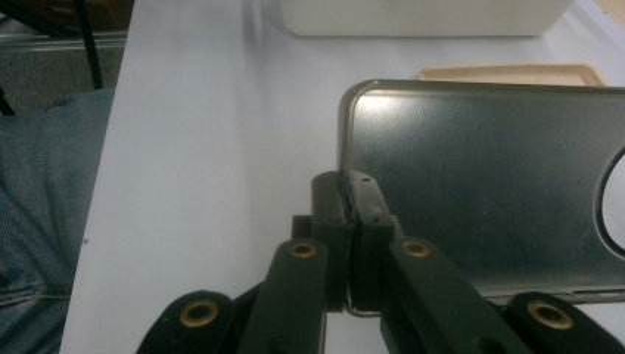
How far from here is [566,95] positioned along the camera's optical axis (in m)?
0.088

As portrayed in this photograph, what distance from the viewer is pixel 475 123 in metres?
0.087

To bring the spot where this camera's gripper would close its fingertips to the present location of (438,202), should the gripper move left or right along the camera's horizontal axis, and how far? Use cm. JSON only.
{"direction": "right", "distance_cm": 2.8}

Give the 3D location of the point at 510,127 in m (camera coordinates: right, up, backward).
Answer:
(0.056, 0.014, -0.089)

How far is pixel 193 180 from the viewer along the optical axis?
0.206m

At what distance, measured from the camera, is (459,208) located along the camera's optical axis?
95 mm

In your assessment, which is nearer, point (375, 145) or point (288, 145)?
point (375, 145)

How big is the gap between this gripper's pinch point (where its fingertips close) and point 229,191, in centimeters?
11.0

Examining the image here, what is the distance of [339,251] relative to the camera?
73 millimetres

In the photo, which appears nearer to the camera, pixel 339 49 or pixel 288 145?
pixel 288 145

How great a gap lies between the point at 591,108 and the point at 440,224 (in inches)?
2.10

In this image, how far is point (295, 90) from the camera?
0.253 meters

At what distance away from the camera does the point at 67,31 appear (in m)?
1.202

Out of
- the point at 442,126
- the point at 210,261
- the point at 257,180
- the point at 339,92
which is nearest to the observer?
the point at 442,126

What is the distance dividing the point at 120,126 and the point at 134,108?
0.018 metres

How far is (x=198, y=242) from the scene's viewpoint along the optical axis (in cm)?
18.6

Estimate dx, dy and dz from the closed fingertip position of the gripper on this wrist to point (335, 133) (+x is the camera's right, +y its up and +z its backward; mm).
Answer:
(8, 38, -122)

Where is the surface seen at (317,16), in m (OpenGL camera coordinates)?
(0.005, 0.133, -0.265)

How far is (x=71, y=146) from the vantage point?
0.270 meters

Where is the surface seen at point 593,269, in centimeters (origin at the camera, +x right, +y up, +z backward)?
(9.4, -3.1, -10.7)

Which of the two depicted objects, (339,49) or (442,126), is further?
(339,49)

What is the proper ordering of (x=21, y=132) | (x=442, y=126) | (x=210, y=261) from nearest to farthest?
(x=442, y=126)
(x=210, y=261)
(x=21, y=132)

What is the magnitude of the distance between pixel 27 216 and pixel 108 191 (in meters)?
0.115

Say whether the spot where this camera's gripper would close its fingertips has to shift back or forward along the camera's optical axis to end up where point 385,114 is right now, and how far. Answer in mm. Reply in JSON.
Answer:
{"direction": "back", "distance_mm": 28}

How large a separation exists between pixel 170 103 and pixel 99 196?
0.082 meters

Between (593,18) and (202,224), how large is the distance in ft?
1.454

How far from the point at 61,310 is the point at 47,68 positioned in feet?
4.118
